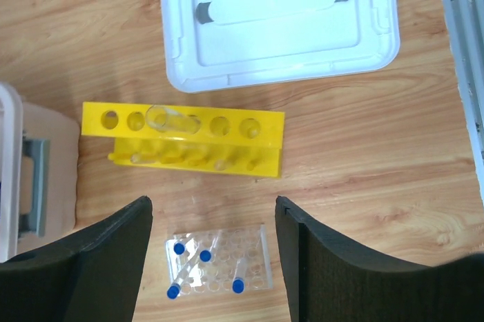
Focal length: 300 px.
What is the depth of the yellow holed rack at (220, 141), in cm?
34.2
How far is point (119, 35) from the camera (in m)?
0.427
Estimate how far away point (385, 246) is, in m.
0.380
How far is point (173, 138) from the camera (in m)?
0.325
